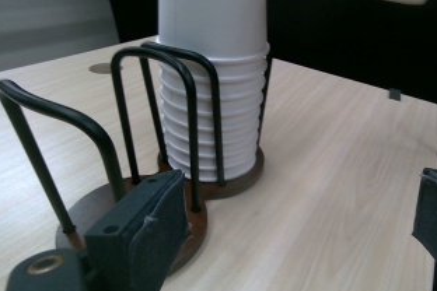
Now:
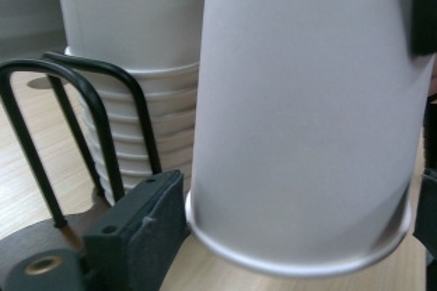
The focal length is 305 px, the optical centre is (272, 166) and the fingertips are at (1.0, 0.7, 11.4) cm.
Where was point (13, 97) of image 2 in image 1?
[120, 78]
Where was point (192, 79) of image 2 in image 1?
[256, 66]
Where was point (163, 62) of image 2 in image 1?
[238, 51]
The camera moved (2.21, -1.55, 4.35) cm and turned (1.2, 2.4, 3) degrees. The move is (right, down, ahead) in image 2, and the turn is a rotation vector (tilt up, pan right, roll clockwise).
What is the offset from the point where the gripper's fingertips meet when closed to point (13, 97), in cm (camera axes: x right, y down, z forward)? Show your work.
In image 1: (120, 78)
Lens distortion: small
With the camera's turn undone = (120, 78) rotated by (-1.2, -2.4, -3) degrees = (100, 92)
Shift in x = 100 − 13 = 87 px
Pixels from centre = 100 − 272 = -172 px
Depth = (focal length × move right − pixels from centre × move ahead) / shift = (305 × 2.21 − (-172) × 4.35) / 87 = (674.05 − (-748.2)) / 87 = 1422.25 / 87 = 16.3 cm
Right of the camera ≈ -14.0 cm
Down from the camera ≈ -3.8 cm
From the fingertips = (right, down, depth) − fingertips = (-14.0, -3.8, 16.3) − (1.0, 0.7, 11.4) = (-15.0, -4.5, 4.9) cm
Is that point where the fingertips would close? no
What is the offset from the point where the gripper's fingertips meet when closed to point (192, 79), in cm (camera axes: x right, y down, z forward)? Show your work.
In image 1: (256, 66)
Lens distortion: small
With the camera's turn undone = (256, 66) rotated by (-1.2, -2.4, -3) degrees = (238, 74)
Shift in x = 238 − 192 = 46 px
Pixels from centre = 238 − 272 = -34 px
Depth = (focal length × move right − pixels from centre × move ahead) / shift = (305 × 2.21 − (-34) × 4.35) / 46 = (674.05 − (-147.9)) / 46 = 821.95 / 46 = 17.9 cm
Right of the camera = (x − centre x) × depth / focal length = (192 − 272) × 17.9 / 305 = -4.7 cm
Down from the camera = (y − centre y) × depth / focal length = (79 − 166) × 17.9 / 305 = -5.1 cm
From the fingertips = (right, down, depth) − fingertips = (-4.7, -5.1, 17.9) − (1.0, 0.7, 11.4) = (-5.7, -5.8, 6.5) cm
Is that point where the fingertips would close? no
